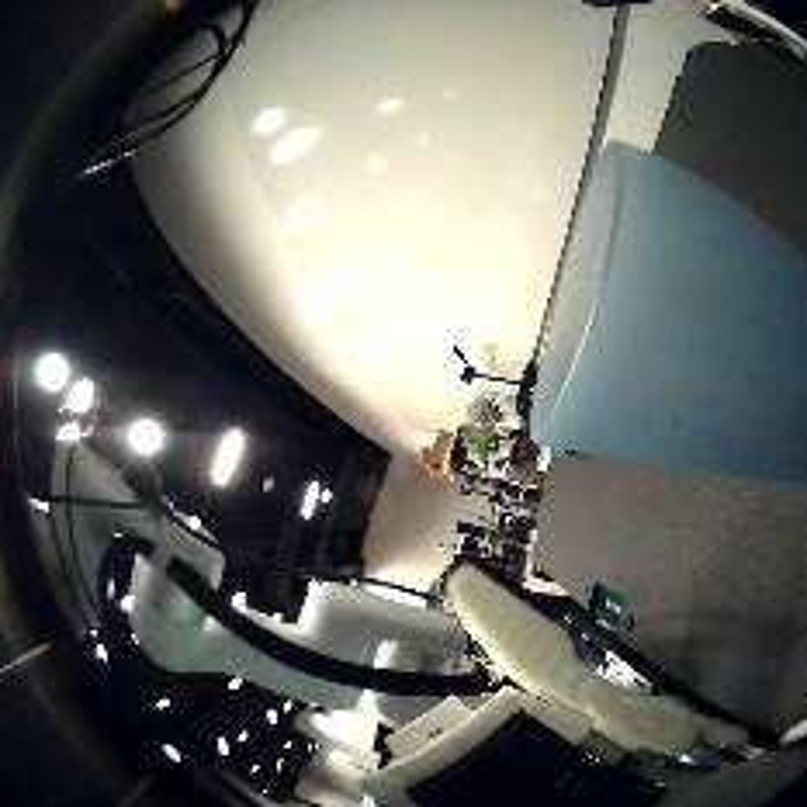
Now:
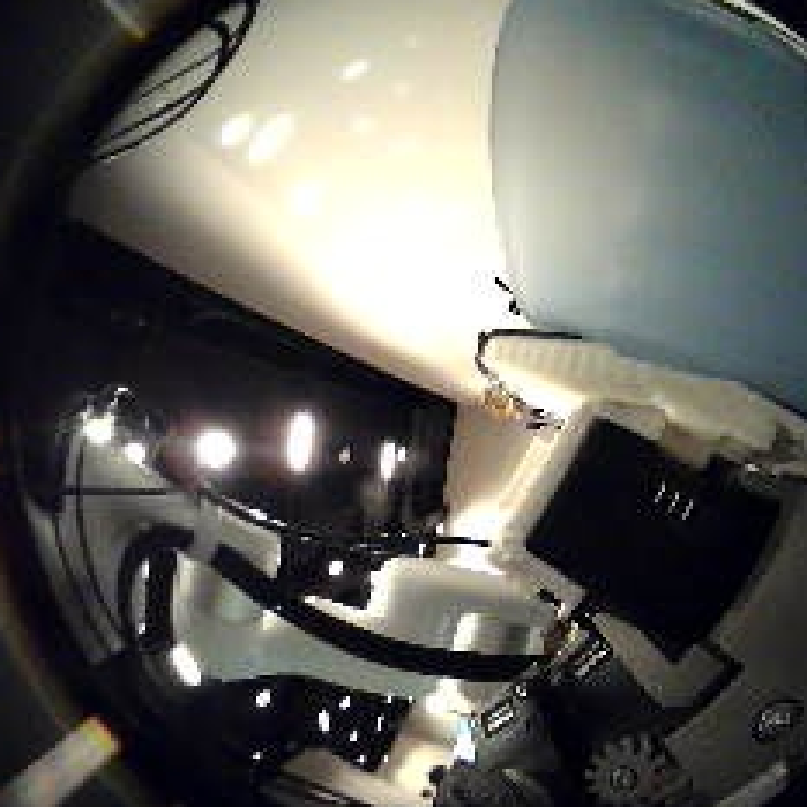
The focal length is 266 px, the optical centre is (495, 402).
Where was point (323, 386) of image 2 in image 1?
[265, 407]
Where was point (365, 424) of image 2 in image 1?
[295, 455]
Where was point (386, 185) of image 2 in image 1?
[381, 242]
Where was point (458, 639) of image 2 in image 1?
[378, 661]
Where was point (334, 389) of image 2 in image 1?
[273, 413]
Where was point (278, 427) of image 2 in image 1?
[210, 434]
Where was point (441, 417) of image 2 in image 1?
[372, 465]
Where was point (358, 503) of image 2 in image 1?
[274, 538]
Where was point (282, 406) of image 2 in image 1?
[219, 415]
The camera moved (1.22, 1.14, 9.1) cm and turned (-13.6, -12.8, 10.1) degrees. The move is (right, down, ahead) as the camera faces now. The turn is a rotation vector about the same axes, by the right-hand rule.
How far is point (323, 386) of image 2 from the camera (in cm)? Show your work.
Match in image 1: (265, 407)
Lens distortion: too large to triangulate
Estimated depth ≈ 284.9 cm
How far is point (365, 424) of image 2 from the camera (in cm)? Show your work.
Match in image 1: (295, 455)
Lens distortion: too large to triangulate
Estimated depth ≈ 351.2 cm
